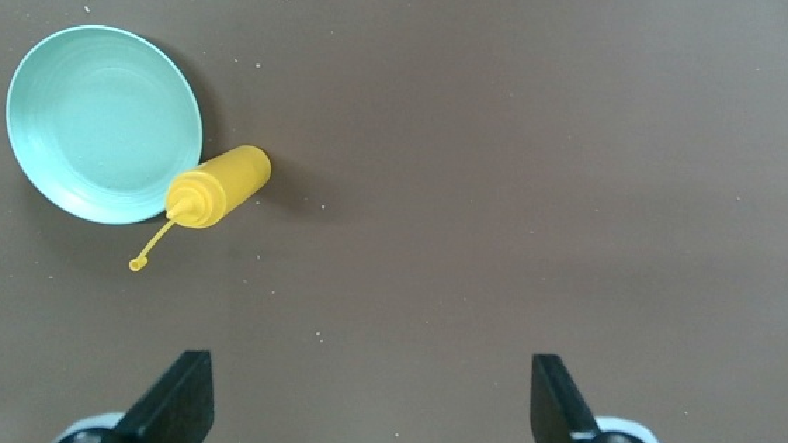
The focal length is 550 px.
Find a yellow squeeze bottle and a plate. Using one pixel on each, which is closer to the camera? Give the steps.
Yellow squeeze bottle: at (202, 194), depth ≈ 41.4 cm
Plate: at (103, 108), depth ≈ 55.3 cm
Compare the depths: 41.4 < 55.3
Answer: yellow squeeze bottle
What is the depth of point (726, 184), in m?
0.552
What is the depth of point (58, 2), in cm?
53.8
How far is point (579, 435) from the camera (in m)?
0.113
